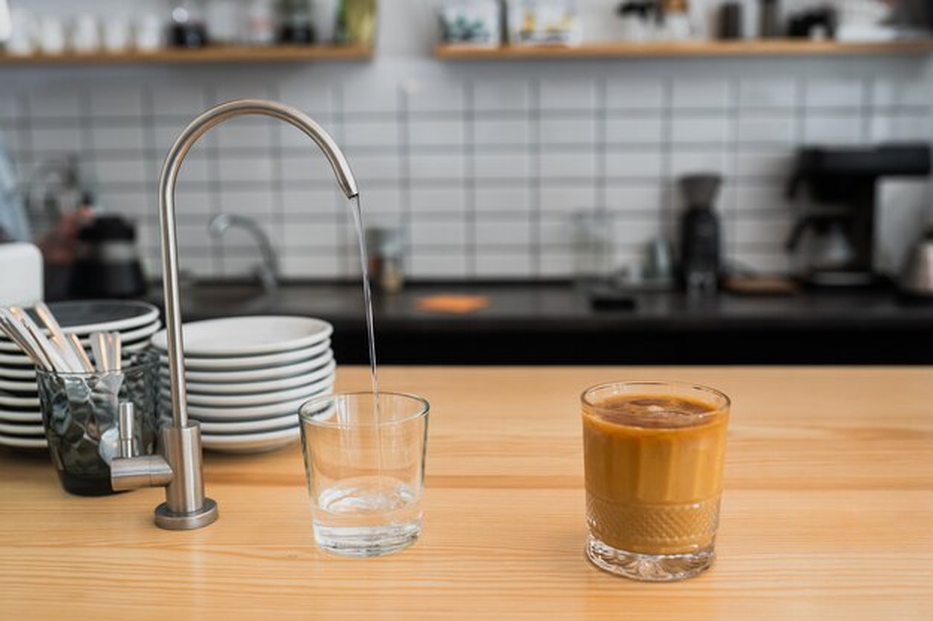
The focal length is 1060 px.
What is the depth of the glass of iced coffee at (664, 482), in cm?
90.3
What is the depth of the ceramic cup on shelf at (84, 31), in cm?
306.8
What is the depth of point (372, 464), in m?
0.96
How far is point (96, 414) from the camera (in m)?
1.10
